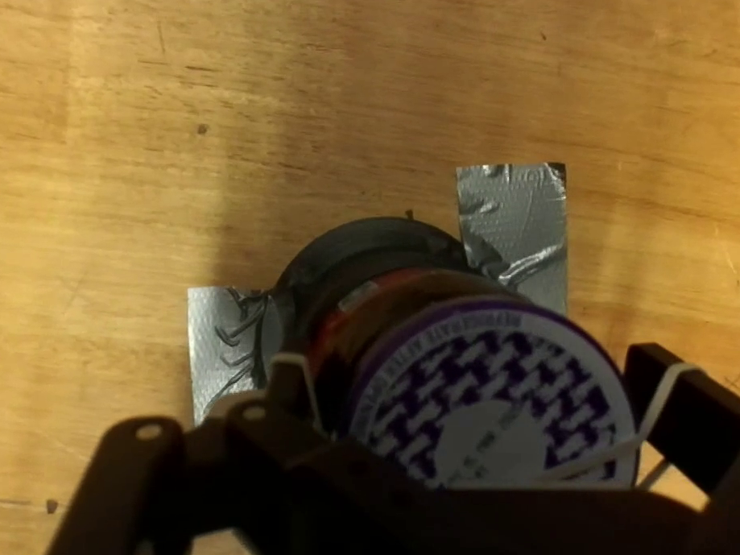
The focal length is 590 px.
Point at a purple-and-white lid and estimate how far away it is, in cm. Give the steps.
Pixel: (487, 395)
Edge pixels: (351, 392), (624, 392)
Span in the image = 624 - 351 = 273 px
True span ≈ 6.2 cm
Depth = focal length · true span / span in the image = 590 · 6.2 / 273 = 13.4 cm
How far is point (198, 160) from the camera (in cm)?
24.3
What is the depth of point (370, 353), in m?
0.132
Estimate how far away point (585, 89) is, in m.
0.258
